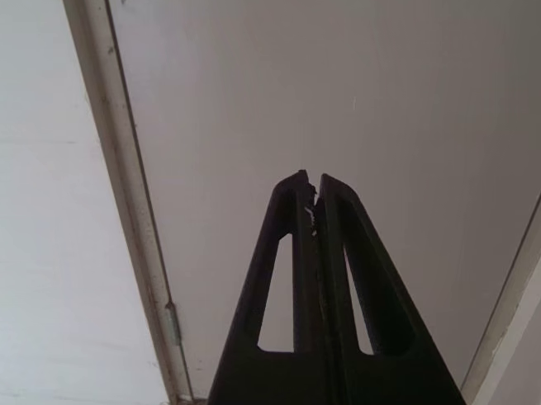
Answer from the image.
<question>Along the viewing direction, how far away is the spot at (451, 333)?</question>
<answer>about 0.855 m</answer>
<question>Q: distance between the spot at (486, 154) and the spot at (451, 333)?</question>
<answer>about 0.346 m</answer>
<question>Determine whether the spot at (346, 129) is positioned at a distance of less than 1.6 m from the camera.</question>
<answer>yes</answer>
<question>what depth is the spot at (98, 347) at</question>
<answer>about 0.900 m</answer>
